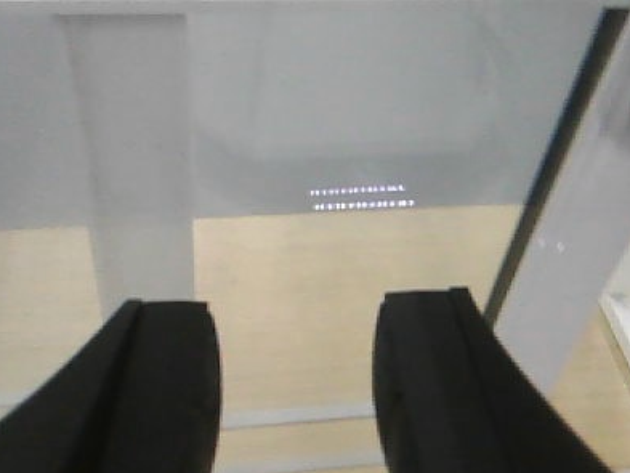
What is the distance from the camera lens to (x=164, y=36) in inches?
16.48

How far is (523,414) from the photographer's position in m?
0.089

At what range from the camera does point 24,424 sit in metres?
0.085

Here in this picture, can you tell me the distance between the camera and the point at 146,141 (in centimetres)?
48.1

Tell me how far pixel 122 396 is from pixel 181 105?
1.260 ft

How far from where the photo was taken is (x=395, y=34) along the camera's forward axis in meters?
0.448

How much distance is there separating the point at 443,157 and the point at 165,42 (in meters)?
0.207

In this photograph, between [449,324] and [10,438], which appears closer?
[10,438]

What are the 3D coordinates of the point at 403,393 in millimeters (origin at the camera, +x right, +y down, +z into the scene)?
(10, 18, 94)

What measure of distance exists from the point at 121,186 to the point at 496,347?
1.416 ft

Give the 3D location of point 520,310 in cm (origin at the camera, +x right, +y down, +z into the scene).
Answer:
(17.0, 6.0, 67.9)

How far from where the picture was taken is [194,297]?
0.622 metres

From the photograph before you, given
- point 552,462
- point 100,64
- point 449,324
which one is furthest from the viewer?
point 100,64

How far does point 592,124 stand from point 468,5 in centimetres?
13.7

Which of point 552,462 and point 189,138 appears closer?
point 552,462

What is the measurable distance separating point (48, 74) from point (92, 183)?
91mm

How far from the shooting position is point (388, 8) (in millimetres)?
433

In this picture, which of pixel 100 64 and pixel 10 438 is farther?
pixel 100 64

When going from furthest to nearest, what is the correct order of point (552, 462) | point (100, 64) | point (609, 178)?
point (609, 178), point (100, 64), point (552, 462)

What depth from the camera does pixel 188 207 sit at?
538 millimetres

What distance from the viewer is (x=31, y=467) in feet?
0.252

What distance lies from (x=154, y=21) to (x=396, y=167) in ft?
0.659

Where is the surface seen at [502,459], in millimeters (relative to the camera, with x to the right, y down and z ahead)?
(18, 22, 82)
